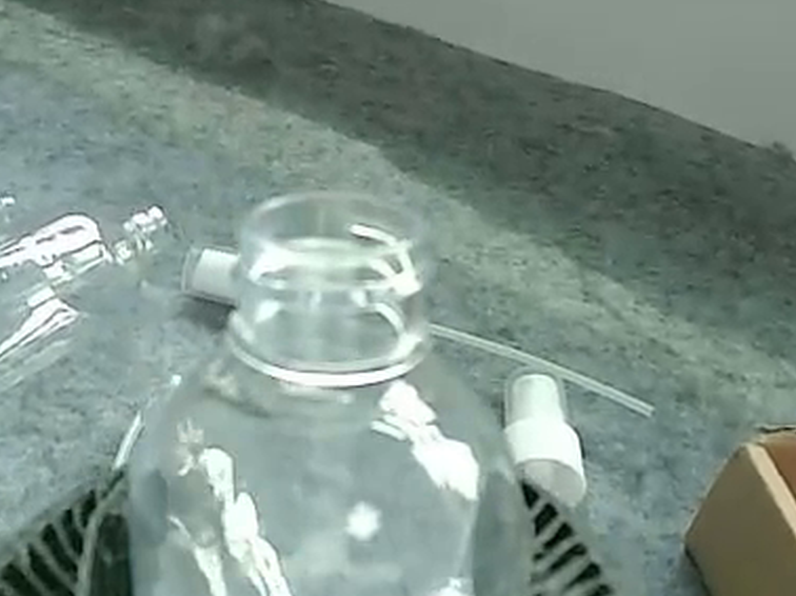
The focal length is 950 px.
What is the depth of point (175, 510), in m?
0.11
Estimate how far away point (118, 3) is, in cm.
48.1
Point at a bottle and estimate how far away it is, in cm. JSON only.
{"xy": [325, 485], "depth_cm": 10.6}
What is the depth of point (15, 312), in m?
0.30
